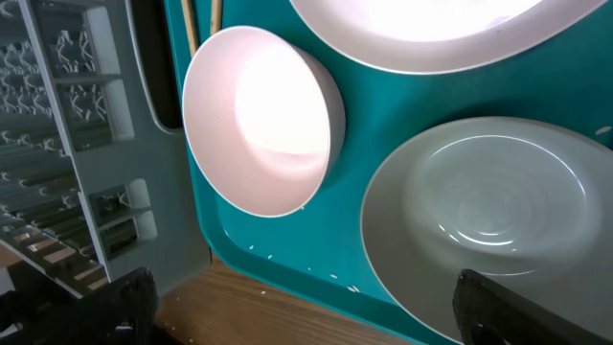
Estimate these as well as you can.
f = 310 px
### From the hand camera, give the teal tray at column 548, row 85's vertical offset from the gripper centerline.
Target offset 4.7 cm up.

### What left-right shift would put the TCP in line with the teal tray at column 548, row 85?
Something like 11.8 cm right.

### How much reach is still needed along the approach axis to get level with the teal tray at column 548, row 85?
8.2 cm forward.

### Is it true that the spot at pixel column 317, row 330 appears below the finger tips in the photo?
Yes.

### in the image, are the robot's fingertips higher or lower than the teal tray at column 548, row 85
In the image, the robot's fingertips appear lower than the teal tray at column 548, row 85.

